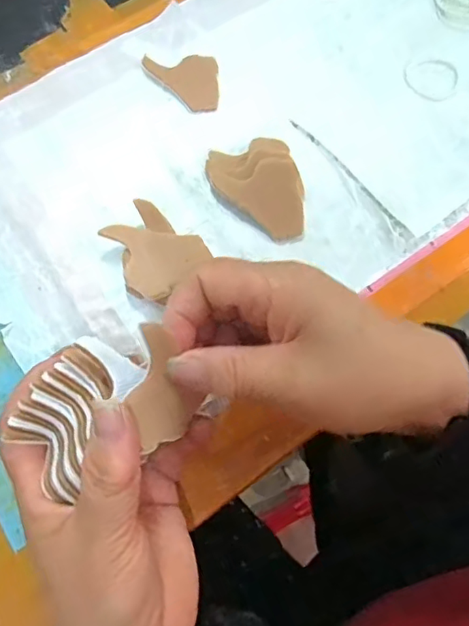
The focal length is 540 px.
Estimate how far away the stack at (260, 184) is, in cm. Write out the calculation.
Opposite edges: (275, 139), (275, 241)
Actual size: about 7.0 cm
Apparent size = 241 - 139 = 102 px
Distance from the camera = focal length * actual size / apparent size = 540 * 7.0 / 102 = 37.1 cm
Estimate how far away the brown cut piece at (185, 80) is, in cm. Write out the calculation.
Opposite edges: (143, 68), (218, 68)
Actual size: about 5.8 cm
Apparent size = 218 - 143 = 75 px
Distance from the camera = focal length * actual size / apparent size = 540 * 5.8 / 75 = 41.8 cm
